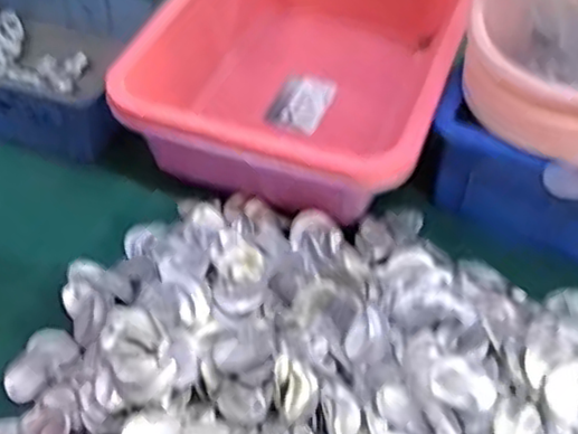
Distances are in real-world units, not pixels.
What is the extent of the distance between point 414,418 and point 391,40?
1.269ft

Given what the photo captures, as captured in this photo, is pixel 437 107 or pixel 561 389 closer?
pixel 561 389

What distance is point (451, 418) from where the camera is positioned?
422mm

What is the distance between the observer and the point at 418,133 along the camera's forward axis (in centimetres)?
49.4

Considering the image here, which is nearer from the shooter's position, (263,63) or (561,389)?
(561,389)

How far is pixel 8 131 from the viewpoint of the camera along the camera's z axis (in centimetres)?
58.8

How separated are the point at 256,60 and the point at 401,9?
13.6 centimetres

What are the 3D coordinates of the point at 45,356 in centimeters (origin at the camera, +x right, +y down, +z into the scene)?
(-15.5, 8.8, 45.9)

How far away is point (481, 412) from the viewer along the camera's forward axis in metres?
0.413

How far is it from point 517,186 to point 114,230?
0.939 ft

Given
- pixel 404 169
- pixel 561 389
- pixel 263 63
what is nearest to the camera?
pixel 561 389

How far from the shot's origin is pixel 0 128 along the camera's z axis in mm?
587

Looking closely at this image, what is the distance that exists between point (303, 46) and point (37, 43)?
25.6 cm

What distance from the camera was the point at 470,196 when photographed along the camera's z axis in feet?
1.838

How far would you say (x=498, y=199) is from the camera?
54.9cm

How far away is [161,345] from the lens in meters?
0.429

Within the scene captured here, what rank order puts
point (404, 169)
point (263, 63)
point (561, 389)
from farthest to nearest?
point (263, 63) > point (404, 169) > point (561, 389)

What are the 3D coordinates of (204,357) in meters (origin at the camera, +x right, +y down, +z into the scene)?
(-0.049, 0.080, 0.423)

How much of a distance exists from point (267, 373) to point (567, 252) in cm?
23.6

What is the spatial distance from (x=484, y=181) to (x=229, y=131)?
0.186 metres

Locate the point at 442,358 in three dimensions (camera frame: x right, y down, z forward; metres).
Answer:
(0.082, 0.077, 0.421)

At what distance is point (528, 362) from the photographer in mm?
418
